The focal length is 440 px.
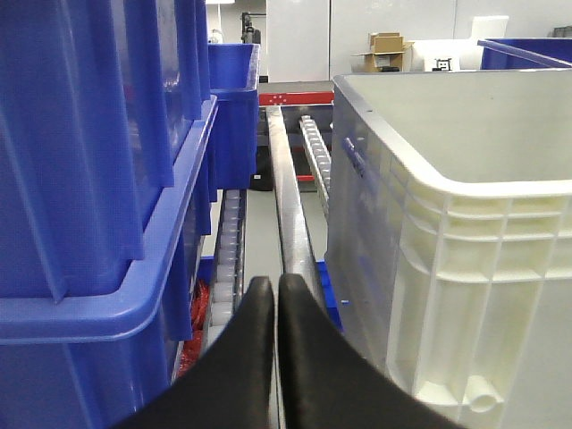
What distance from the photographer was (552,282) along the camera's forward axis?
23.7 centimetres

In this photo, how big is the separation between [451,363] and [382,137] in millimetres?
150

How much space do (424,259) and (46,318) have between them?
195 mm

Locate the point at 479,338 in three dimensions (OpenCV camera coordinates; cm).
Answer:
(11.8, 8.3, 25.9)

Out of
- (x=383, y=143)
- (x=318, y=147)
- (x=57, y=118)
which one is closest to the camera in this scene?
(x=57, y=118)

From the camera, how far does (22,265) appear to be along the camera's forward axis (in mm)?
210

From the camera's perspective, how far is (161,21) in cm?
34.7

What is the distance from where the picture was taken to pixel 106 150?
21.8 centimetres

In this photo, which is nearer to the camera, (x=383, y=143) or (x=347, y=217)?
(x=383, y=143)

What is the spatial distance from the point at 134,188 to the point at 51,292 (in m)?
0.06

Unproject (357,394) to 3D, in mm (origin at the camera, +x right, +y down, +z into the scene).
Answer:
(12, 30, 66)

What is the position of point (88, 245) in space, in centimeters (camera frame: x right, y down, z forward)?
(-9.1, 2.4, 21.4)

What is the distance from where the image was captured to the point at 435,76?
467 mm

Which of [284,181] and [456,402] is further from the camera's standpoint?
[284,181]

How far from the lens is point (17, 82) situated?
17.8 centimetres

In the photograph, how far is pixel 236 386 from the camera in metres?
0.07

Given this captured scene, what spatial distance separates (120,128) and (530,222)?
208 mm

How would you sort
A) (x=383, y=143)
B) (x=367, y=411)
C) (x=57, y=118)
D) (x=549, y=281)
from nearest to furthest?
(x=367, y=411) < (x=57, y=118) < (x=549, y=281) < (x=383, y=143)

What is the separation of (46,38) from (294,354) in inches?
6.35

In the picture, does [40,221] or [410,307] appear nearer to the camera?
[40,221]

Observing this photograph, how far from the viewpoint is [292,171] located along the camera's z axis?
76.8 cm

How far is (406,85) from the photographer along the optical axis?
467 mm

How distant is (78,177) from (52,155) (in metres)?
0.01
